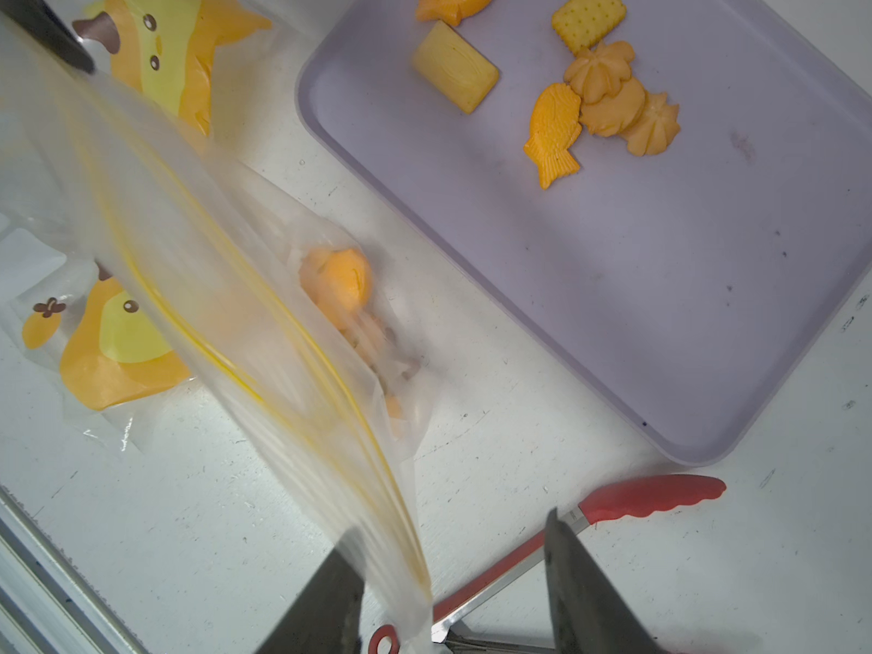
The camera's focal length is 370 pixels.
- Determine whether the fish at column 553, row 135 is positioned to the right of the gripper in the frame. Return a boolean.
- true
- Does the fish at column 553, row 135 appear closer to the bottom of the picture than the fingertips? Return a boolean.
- False.
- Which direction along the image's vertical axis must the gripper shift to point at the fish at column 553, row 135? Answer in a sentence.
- Go up.
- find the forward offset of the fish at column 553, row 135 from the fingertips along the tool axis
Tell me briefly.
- Approx. 23.6 centimeters.
